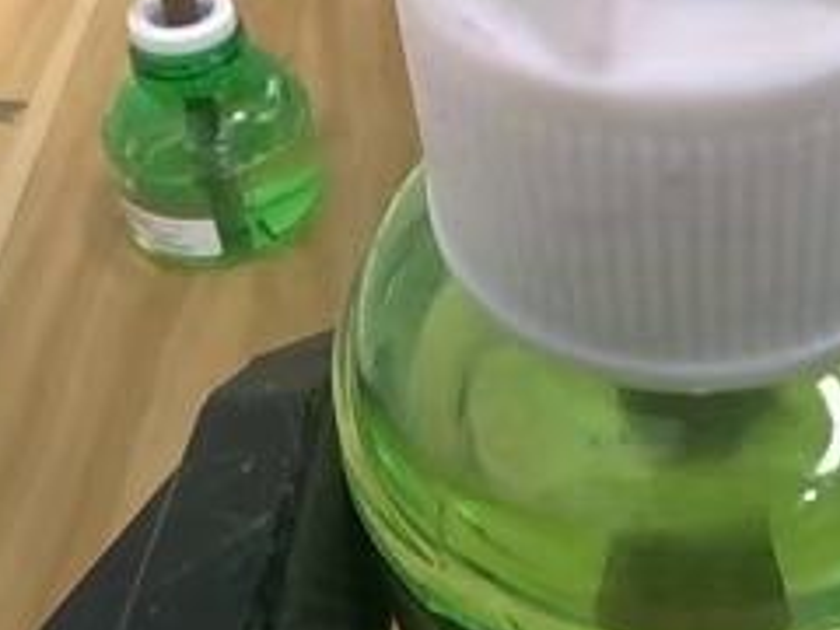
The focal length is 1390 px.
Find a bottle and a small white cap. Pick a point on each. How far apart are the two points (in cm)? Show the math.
Bottle: at (211, 134), depth ≈ 28.3 cm
Small white cap: at (166, 40), depth ≈ 27.3 cm
Offset in the image plane ≈ 1.9 cm
Depth offset = 28.3 − 27.3 = 1.0 cm
Total distance = √(offset in the image plane² + depth offset²) = √(1.9² + 1.0²) = 2.1 cm
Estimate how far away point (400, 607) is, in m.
0.079
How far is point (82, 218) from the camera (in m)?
0.304
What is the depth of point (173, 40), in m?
0.273
